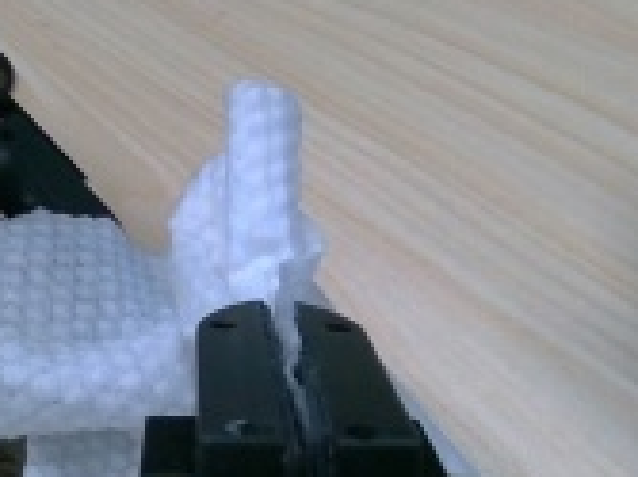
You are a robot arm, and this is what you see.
Order point (483, 196) and the white wipe at (51, 326) by distance to the camera: which is closest?
The white wipe at (51, 326) is closer.

in the picture how much farther away point (261, 32) is than point (97, 135)
Measure in meters.
I'd say 0.040 meters.

In this picture, how far from the camera is point (74, 257) in meters?
Maybe 0.116 meters.

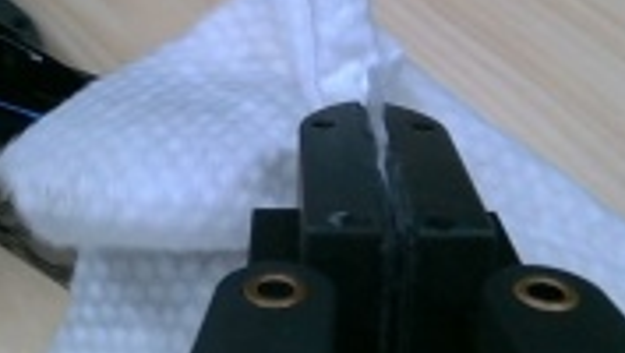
Order the white wipe at (195, 146) and point (185, 294) by distance to the camera: which is closest?
The white wipe at (195, 146) is closer.

in the picture how much farther away point (478, 15) is than point (570, 206)
Measure in meters.
I'd say 0.102 meters.

In this picture, how far from the camera is point (450, 227) in meters?
Maybe 0.076 meters.

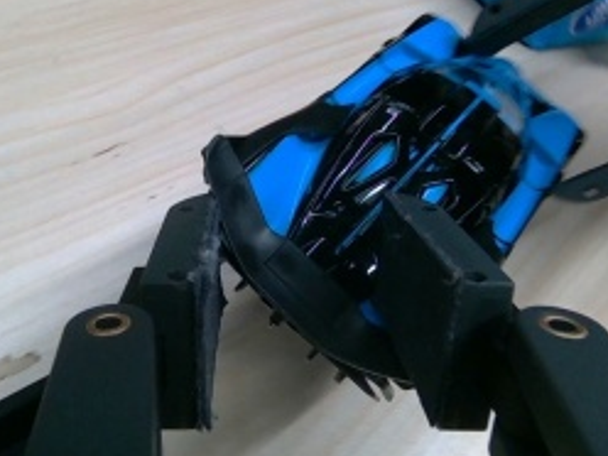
Order point (42, 45) and the toy car at (398, 167) by distance to the camera: which is closest?
The toy car at (398, 167) is closer.

in the picture how much farther away point (35, 89) is than point (288, 145)
Measure in meters.
I'd say 0.092 meters.

In this picture, how far from the camera is point (555, 165) in meters?
Maybe 0.154 meters.

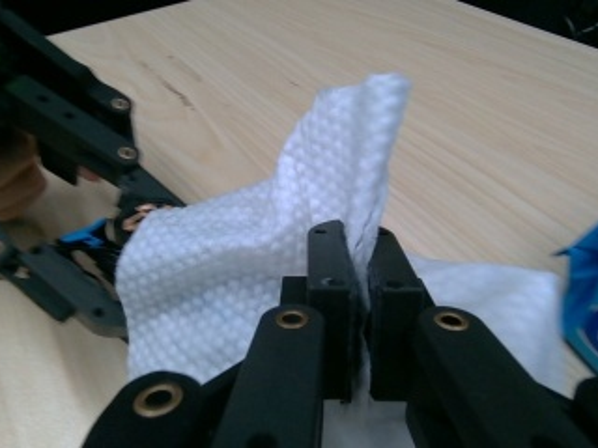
Order the car at (111, 228) and point (266, 34) by distance to the camera: which is closest?
The car at (111, 228) is closer.

in the picture how much farther away point (200, 196) is than point (243, 245)
Measure in meters.
I'd say 0.127 meters.

In this picture, how far from the camera is point (464, 56) in meters?
Maybe 0.357 meters.

